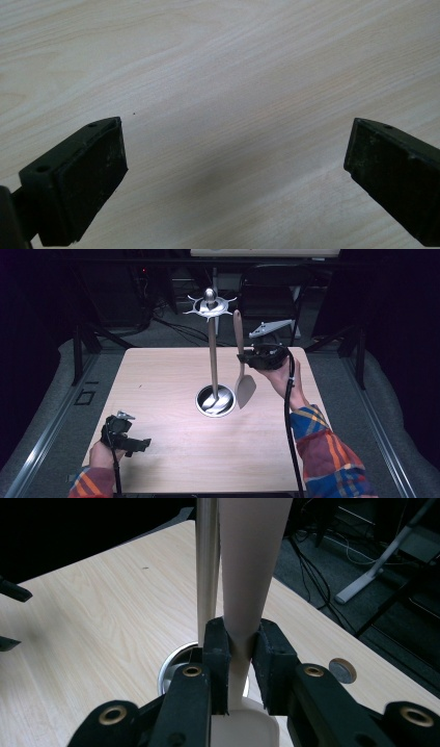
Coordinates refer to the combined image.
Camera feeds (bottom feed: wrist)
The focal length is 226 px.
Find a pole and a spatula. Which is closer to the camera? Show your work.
Pole: pixel (207, 560), depth ≈ 16.8 cm
Spatula: pixel (251, 560), depth ≈ 6.4 cm
Compare the depths: 6.4 < 16.8
Closer to the camera: spatula
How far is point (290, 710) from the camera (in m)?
0.079
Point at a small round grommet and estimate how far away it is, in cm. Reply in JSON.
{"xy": [342, 670], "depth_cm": 41.0}
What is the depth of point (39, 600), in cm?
44.7
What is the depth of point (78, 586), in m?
0.474
